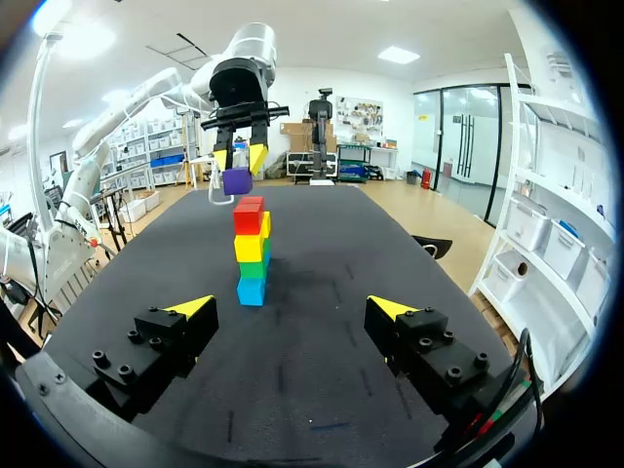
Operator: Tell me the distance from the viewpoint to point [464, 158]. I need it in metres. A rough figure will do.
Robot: 2.8
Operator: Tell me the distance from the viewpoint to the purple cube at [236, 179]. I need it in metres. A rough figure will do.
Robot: 0.2
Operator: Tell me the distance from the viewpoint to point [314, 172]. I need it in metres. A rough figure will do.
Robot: 2.8
